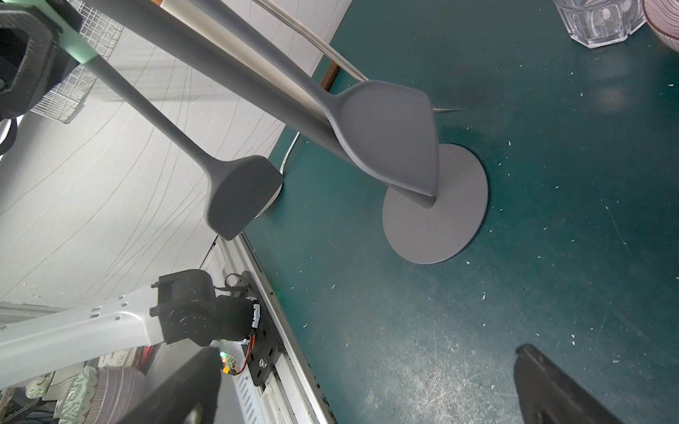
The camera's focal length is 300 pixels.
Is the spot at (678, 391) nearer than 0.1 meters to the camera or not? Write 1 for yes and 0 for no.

0

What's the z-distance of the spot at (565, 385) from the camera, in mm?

74 millimeters

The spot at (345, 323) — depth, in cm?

39.2 centimeters

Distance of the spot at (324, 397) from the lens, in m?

0.383 meters

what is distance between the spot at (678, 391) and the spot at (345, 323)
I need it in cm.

29.7 centimeters

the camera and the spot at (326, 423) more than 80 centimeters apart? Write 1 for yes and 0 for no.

0

